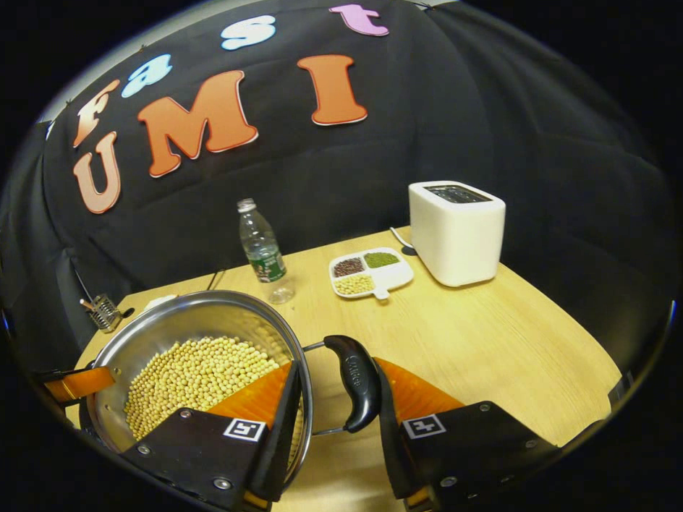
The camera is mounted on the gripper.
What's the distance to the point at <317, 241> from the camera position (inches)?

27.1 inches.

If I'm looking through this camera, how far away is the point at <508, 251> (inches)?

28.8 inches.

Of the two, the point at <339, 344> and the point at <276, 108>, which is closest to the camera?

The point at <339, 344>.

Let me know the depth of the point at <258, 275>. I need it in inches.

15.6 inches.

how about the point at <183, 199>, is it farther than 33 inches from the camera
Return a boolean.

False

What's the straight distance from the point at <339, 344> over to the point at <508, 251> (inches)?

35.1 inches.

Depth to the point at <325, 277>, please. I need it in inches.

18.7 inches.

